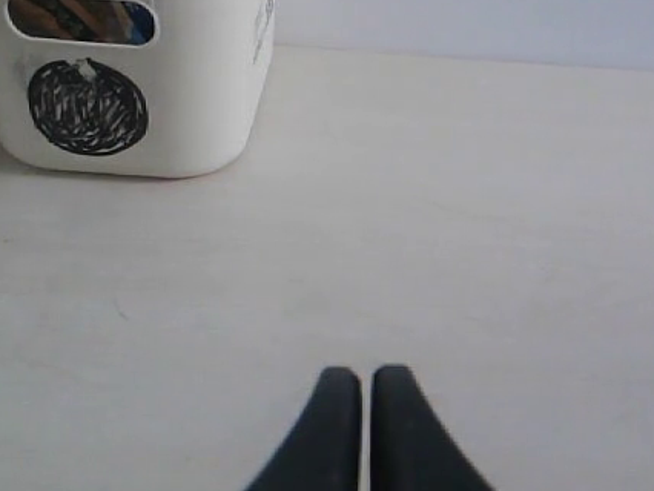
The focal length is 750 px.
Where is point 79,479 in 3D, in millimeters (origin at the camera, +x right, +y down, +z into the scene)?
(-97, 92, 312)

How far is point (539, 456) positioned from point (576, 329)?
8.7 cm

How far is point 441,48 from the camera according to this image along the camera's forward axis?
2.125 ft

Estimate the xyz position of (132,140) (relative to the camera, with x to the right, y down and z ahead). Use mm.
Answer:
(-115, -63, 458)

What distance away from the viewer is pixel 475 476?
3.37 inches

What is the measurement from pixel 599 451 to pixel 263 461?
0.473 ft

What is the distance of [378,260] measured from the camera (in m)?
0.43

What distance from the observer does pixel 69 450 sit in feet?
1.06

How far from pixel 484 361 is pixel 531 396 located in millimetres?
29

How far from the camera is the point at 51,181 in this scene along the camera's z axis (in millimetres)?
478

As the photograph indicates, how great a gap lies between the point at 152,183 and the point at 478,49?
31.9 centimetres

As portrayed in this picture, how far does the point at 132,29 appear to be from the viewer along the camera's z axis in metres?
0.44

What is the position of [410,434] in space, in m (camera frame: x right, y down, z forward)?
(0.010, 0.023, 0.093)

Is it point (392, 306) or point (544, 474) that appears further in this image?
point (392, 306)

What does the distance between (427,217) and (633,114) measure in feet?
0.77

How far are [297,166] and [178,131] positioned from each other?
0.08m

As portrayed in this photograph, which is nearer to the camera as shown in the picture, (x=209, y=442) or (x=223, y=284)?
(x=209, y=442)

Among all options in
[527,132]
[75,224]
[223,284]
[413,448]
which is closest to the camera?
[413,448]

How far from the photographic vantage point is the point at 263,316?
0.39 m

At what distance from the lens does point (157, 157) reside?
0.47 metres

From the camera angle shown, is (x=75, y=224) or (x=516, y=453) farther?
(x=75, y=224)

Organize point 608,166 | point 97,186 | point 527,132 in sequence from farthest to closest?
point 527,132
point 608,166
point 97,186

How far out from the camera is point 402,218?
0.46 metres
